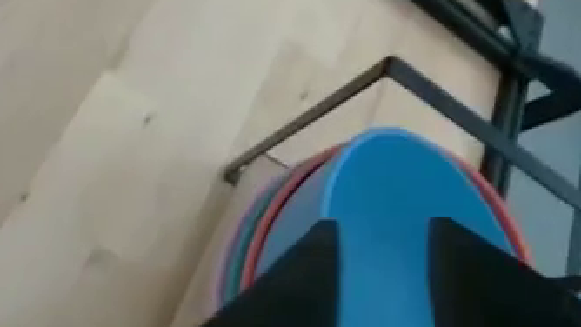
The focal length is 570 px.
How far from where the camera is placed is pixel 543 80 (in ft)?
1.707

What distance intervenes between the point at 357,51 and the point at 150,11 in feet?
0.545

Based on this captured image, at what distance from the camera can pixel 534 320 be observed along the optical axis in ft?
0.209

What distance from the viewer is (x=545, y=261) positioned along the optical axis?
67.33 inches

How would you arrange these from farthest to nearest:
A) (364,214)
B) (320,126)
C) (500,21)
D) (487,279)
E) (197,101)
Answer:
(500,21)
(320,126)
(197,101)
(364,214)
(487,279)

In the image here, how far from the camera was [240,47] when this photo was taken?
0.402 metres

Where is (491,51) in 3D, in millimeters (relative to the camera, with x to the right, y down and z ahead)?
(190, -106, 514)

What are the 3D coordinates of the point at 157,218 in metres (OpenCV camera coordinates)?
(-0.080, 0.033, 0.346)

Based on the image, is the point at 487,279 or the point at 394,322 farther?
the point at 394,322

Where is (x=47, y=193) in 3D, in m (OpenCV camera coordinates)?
(-0.135, 0.017, 0.322)

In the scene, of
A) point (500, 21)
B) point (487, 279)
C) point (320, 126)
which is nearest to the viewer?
point (487, 279)

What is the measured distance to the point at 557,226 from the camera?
1774 millimetres

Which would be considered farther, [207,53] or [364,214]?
[207,53]

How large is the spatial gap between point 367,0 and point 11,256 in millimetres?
328

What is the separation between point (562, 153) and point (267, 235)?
1.909m

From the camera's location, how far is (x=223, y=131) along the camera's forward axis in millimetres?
380

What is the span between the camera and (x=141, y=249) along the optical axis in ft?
1.107

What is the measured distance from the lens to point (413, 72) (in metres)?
0.226

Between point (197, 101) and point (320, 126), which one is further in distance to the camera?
point (320, 126)

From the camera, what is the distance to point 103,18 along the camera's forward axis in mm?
361

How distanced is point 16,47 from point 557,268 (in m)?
1.761

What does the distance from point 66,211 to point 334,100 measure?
17.0 centimetres

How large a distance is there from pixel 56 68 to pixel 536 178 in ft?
0.901
